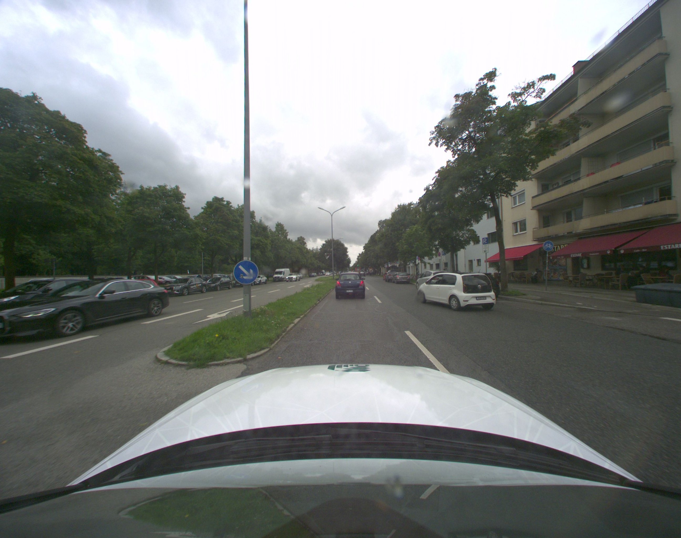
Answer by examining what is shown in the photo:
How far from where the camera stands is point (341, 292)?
13.6 m

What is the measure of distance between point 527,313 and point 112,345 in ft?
39.5

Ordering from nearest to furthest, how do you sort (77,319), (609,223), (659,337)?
(659,337), (77,319), (609,223)

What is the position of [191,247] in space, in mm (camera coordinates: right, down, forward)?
(-13275, -1735, 22021)

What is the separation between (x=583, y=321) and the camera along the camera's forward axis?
7.55 m

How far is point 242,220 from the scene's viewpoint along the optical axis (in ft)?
121

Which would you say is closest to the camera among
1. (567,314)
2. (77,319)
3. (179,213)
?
(77,319)

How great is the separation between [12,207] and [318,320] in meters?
16.8

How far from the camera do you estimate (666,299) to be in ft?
29.4

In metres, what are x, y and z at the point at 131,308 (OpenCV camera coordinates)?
(-7.19, 1.34, 8.57)

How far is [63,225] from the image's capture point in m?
15.3

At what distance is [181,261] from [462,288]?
266ft

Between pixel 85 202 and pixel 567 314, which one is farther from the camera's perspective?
pixel 85 202

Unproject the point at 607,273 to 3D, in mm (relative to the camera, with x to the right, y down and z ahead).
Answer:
(16266, 385, 15798)

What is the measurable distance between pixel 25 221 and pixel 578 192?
3286 centimetres

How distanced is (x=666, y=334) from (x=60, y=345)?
13.8 metres

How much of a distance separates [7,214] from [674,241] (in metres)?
30.8

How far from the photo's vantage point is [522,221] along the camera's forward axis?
79.8 ft

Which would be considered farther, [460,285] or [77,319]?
[460,285]

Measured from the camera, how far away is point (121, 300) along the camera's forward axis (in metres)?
8.21

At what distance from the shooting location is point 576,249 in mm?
16485

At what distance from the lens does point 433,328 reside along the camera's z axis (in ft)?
22.1
